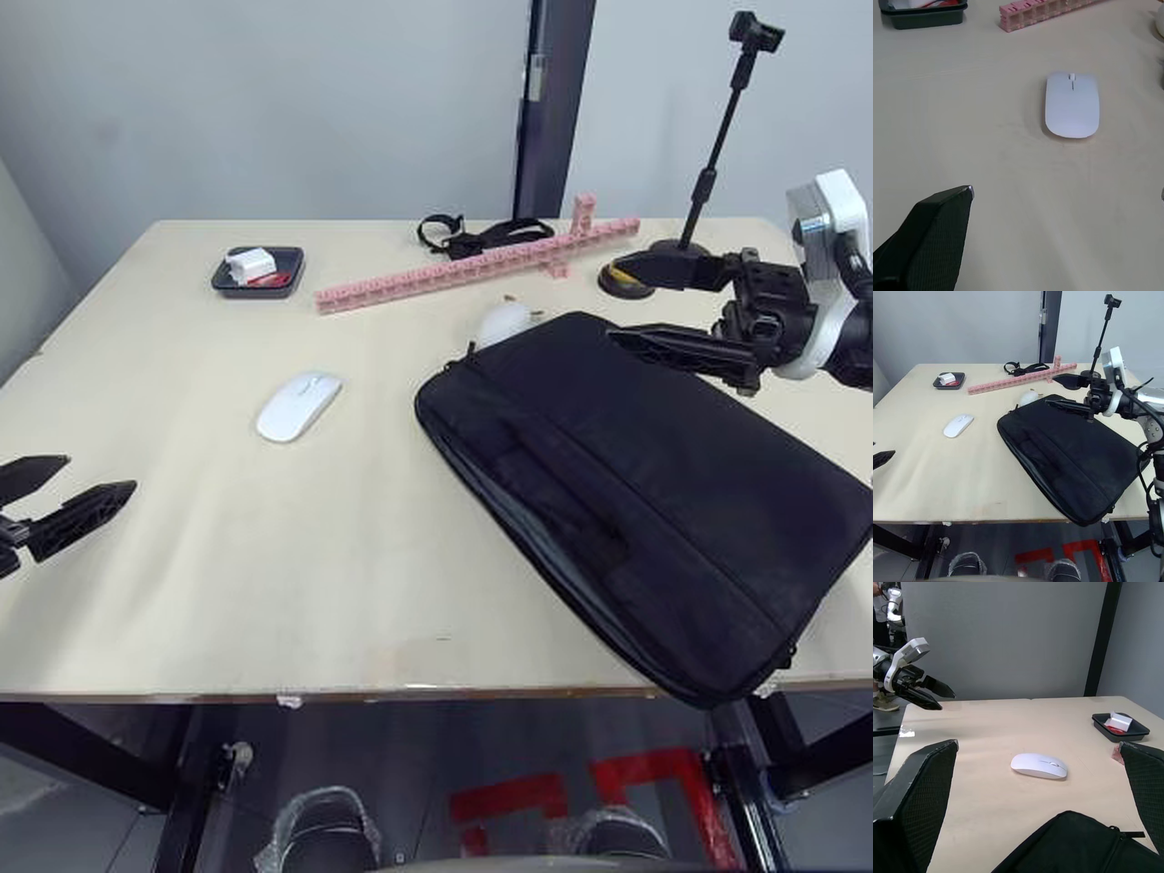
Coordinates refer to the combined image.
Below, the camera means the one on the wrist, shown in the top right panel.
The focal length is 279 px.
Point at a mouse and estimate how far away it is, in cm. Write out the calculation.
Position in the image: (1071, 105)
Edge pixels: (1044, 105), (1099, 105)
Size in the image = 1099 - 1044 = 55 px
Actual size ~ 5.7 cm
Distance from the camera = focal length * actual size / size in the image = 279 * 5.7 / 55 = 28.9 cm
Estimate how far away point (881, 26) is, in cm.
40.2
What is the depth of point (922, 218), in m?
0.069
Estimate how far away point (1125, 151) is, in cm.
25.6
